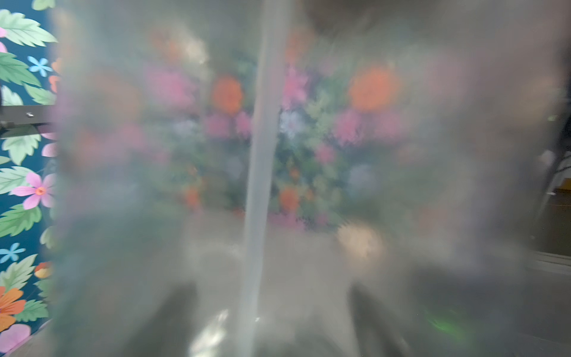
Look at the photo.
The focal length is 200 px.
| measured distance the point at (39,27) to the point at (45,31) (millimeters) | 9 |
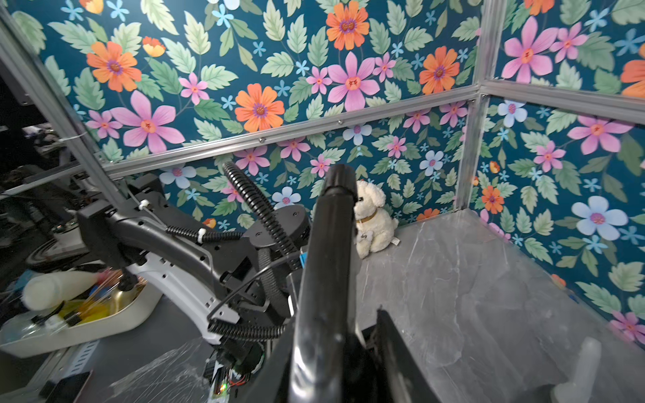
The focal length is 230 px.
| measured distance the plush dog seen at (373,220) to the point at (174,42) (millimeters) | 621 |
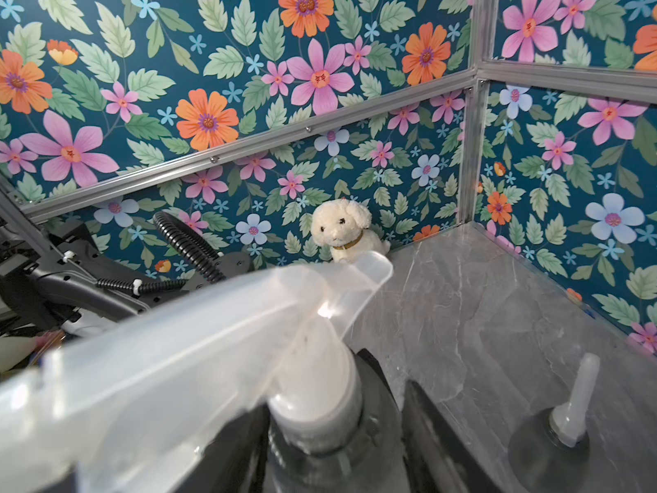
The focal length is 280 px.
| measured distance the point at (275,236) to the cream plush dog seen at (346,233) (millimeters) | 200 |
